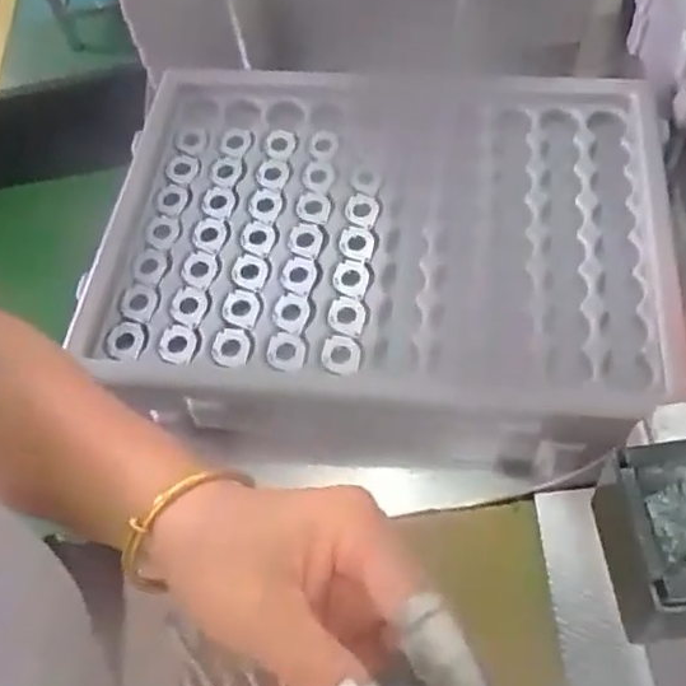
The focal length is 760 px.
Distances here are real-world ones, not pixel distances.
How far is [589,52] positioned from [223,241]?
396 millimetres

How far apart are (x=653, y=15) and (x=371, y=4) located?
0.792 feet

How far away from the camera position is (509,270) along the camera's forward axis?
517 millimetres

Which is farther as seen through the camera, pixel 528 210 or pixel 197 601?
pixel 528 210

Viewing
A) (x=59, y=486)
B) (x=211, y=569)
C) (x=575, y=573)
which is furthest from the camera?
(x=575, y=573)

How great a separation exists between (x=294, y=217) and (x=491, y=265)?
14.7 cm

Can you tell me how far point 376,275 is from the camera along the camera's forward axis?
0.524 metres

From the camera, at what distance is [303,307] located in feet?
1.690

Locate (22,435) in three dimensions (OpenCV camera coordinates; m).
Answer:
(-0.131, 0.036, 0.327)

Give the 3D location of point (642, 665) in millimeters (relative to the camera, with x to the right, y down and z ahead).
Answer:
(149, 158, 390)

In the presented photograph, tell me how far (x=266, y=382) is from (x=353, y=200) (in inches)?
6.01

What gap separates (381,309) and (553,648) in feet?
0.733

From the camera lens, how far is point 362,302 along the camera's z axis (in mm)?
512

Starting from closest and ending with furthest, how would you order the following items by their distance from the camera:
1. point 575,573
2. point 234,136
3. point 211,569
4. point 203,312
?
point 211,569 < point 575,573 < point 203,312 < point 234,136

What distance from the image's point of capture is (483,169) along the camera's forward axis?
556 mm

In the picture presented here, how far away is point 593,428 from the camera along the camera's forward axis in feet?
1.473

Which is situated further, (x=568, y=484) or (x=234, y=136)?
(x=234, y=136)

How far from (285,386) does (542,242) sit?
20.3cm

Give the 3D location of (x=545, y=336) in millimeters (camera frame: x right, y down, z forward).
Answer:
(130, -6, 487)

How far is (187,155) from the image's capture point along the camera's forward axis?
1.917 feet

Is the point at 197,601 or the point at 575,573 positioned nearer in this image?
the point at 197,601

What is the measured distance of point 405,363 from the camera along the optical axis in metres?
0.487

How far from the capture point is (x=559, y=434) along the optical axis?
0.462m
